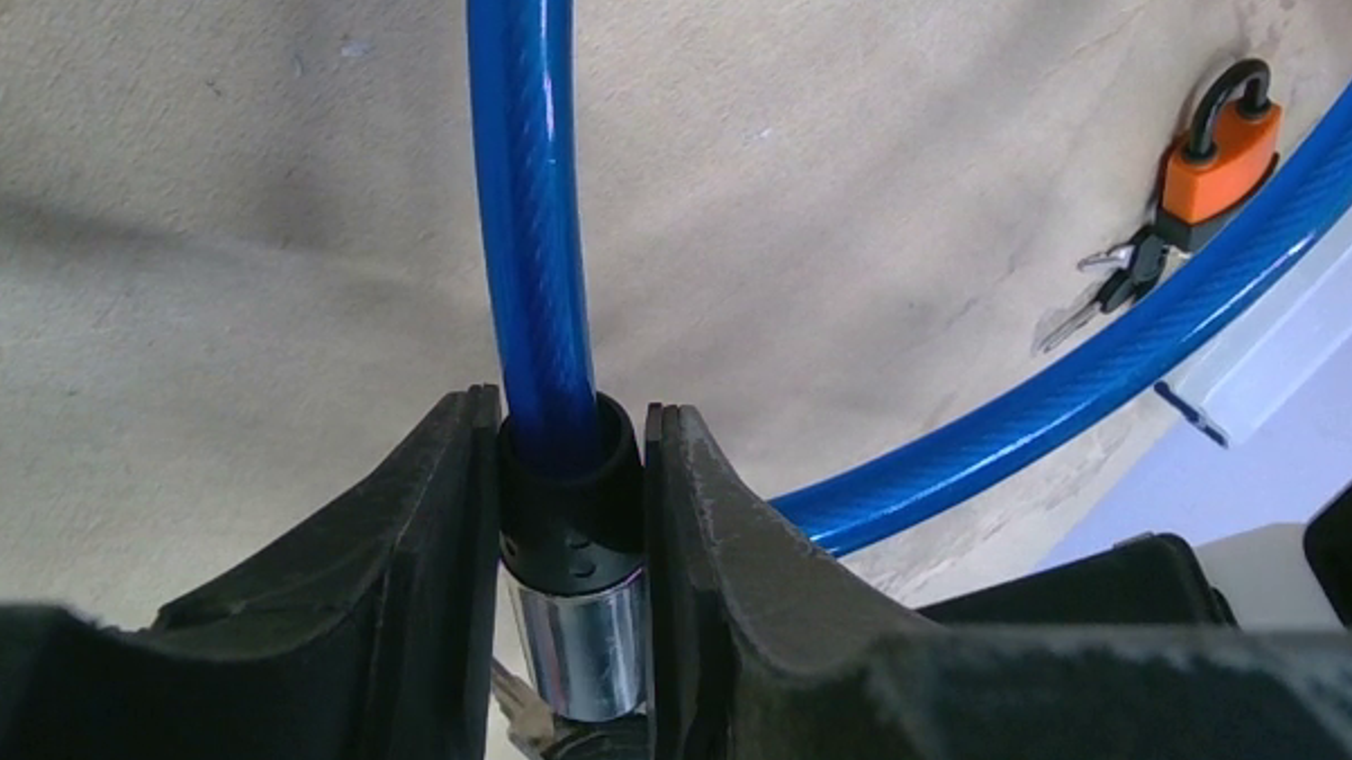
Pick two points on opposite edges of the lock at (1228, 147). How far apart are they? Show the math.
Real size ~ 6.2 cm
Endpoints: (1167, 239), (1270, 85)
Size in pixels = sqrt((1270 - 1167)**2 + (239 - 85)**2) = 185 px
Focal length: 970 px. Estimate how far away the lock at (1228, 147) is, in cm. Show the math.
Depth = focal length * real size / size in pixels = 970 * 6.2 / 185 = 32.5 cm
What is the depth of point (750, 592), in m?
0.076
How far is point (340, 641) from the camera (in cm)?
6.0
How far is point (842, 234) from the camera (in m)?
0.241
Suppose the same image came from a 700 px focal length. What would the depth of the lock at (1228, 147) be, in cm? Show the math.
Depth = focal length * real size / size in pixels = 700 * 6.2 / 185 = 23.5 cm
